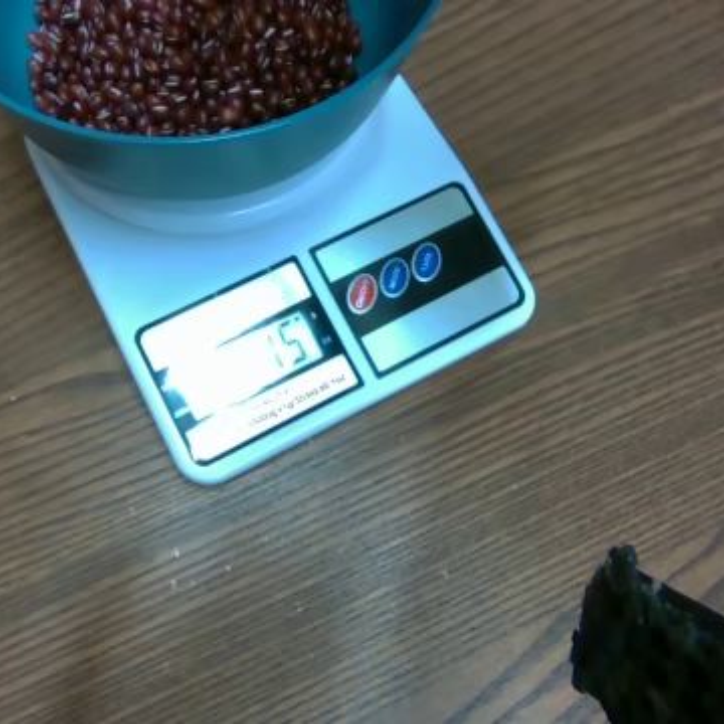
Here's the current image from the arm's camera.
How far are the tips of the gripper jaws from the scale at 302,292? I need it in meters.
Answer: About 0.163 meters.
